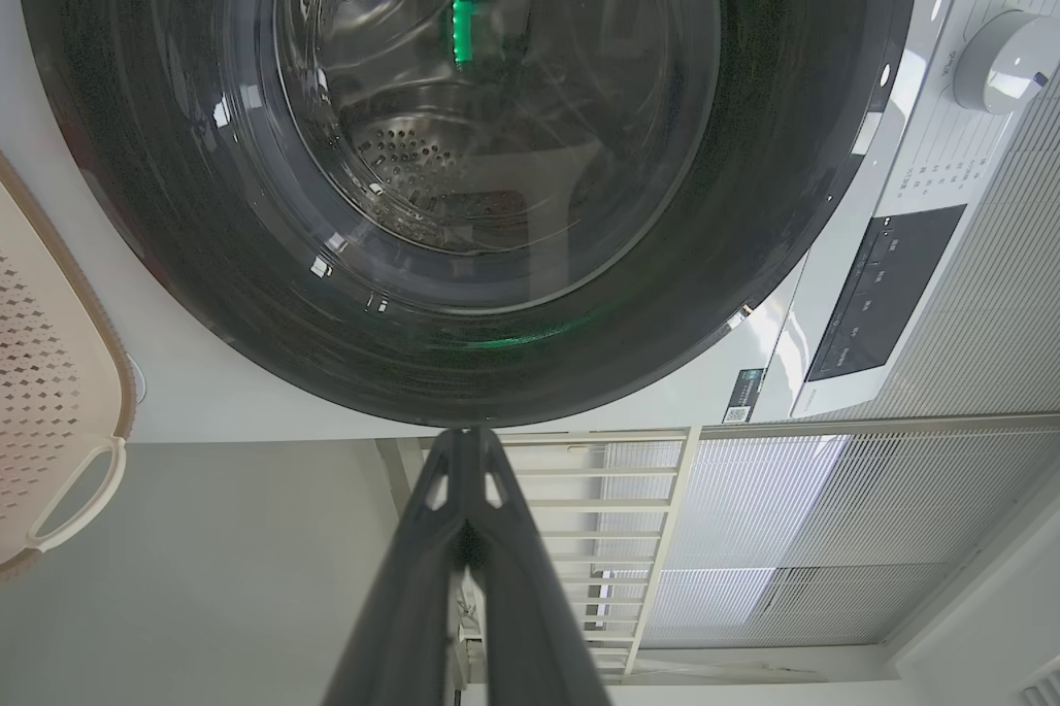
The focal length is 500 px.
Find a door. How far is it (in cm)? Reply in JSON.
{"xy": [465, 259], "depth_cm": 42.5}
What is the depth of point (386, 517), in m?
1.88
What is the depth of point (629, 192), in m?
0.36
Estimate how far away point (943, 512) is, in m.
2.16
